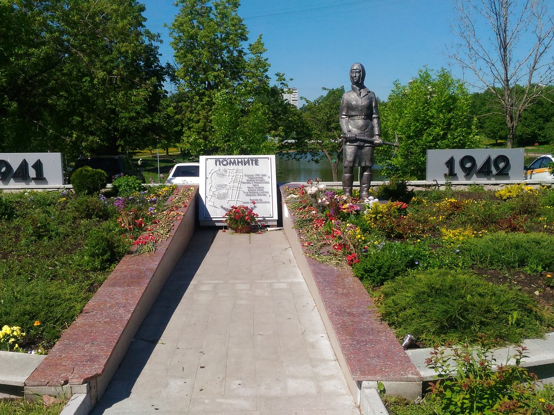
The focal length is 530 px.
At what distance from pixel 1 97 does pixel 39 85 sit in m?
1.65

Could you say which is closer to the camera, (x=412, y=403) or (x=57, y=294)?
(x=412, y=403)

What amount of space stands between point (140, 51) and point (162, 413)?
2246 cm

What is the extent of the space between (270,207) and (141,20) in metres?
20.8

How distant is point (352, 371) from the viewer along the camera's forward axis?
4136 mm

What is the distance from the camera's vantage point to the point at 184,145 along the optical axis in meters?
21.6

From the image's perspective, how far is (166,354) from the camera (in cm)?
508

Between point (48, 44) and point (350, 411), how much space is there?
2004 centimetres

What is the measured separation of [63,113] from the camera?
20.2 m

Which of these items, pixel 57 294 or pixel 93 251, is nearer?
pixel 57 294

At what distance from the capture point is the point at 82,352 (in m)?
4.36

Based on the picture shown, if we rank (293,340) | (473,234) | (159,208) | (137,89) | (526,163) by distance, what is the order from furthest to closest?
(526,163)
(137,89)
(159,208)
(473,234)
(293,340)

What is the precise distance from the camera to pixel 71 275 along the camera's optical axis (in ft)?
21.1

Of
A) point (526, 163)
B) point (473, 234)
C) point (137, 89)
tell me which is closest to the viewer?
point (473, 234)

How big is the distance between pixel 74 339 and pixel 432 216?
684 centimetres

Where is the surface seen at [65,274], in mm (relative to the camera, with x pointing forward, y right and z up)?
(6489, -2648, -834)

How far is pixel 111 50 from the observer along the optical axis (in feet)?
79.5

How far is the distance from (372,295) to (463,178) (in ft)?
26.1

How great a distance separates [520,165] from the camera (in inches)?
512

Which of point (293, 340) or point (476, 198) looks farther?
point (476, 198)

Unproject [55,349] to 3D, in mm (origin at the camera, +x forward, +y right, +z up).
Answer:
(4390, -1875, -1206)

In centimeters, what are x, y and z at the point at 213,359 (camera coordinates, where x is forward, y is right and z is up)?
(495, -60, -144)

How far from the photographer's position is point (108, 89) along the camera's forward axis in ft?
72.1
